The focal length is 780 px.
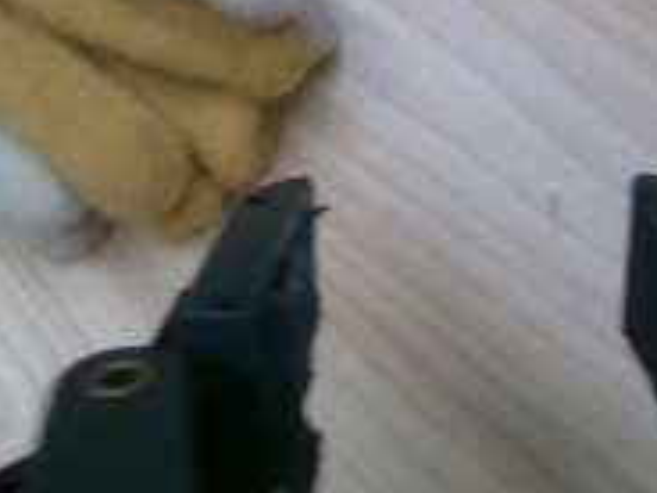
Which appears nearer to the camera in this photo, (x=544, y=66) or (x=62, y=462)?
(x=62, y=462)

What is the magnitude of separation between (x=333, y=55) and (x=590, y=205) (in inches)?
2.60

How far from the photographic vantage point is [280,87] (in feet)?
0.523

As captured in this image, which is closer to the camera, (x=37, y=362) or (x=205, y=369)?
(x=205, y=369)

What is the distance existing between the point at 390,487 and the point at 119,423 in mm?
88

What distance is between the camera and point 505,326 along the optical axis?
5.81 inches

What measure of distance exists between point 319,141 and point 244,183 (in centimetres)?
1.9

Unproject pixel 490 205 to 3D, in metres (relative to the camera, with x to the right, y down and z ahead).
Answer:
(0.033, -0.008, 0.156)

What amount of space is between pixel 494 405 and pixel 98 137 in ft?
0.295

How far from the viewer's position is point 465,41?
0.169 meters

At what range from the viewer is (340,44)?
0.573 ft

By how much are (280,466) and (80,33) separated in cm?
11.3

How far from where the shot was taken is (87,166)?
0.490 ft

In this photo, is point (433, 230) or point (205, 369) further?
point (433, 230)

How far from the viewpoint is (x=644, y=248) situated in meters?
0.090

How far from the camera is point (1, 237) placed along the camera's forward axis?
0.173 m

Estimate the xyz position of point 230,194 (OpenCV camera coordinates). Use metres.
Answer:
(-0.020, -0.011, 0.165)

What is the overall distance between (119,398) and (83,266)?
10.6 cm

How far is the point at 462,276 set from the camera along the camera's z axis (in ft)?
0.499

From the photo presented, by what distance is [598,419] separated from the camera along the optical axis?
13.9 cm

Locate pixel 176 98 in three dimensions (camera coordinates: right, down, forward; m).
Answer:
(-0.030, -0.030, 0.160)
